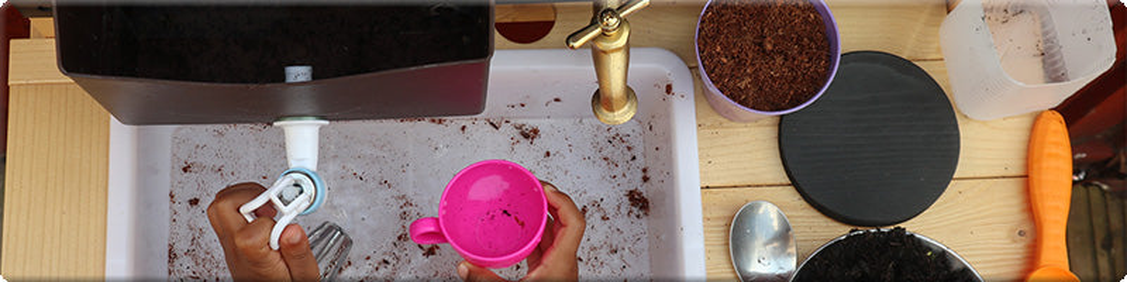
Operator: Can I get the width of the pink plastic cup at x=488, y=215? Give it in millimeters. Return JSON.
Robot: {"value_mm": 76}
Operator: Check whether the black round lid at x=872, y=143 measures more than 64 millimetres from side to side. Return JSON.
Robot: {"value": true}
